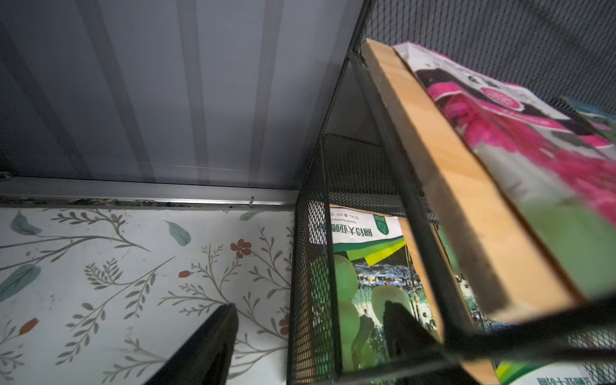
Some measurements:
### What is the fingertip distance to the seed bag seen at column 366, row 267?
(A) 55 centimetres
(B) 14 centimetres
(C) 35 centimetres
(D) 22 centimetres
B

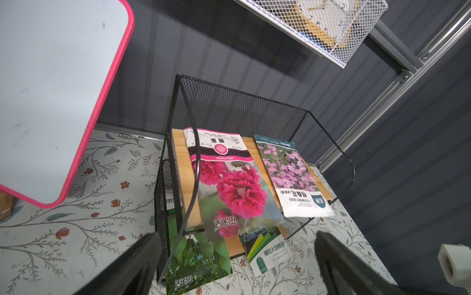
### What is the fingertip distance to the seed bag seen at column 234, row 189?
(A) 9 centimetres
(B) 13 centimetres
B

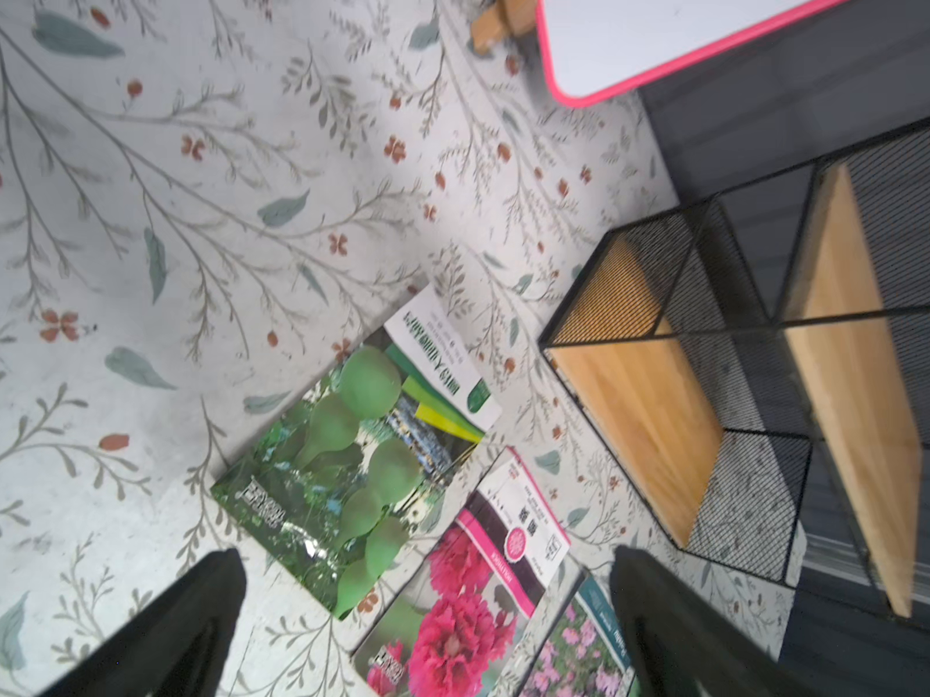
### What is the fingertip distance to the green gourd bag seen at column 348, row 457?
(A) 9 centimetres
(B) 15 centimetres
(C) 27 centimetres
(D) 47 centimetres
B

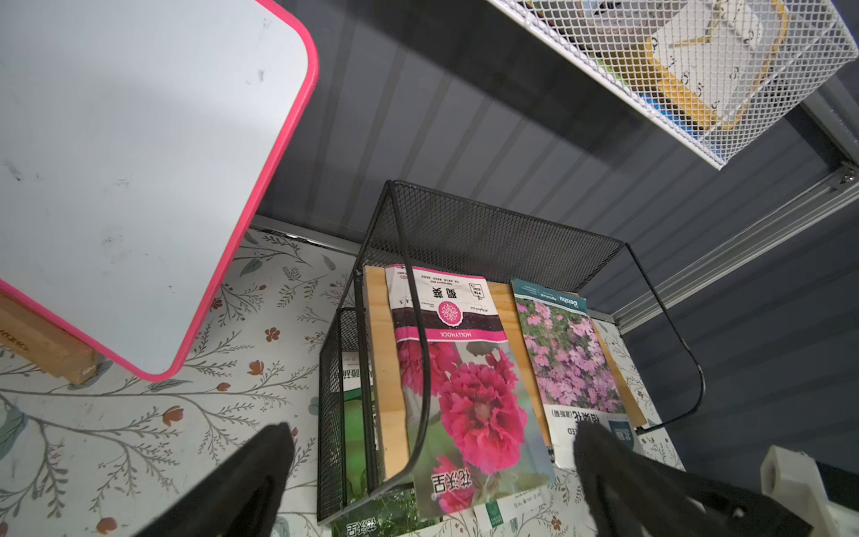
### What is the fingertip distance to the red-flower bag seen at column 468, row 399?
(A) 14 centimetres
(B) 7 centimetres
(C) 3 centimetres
A

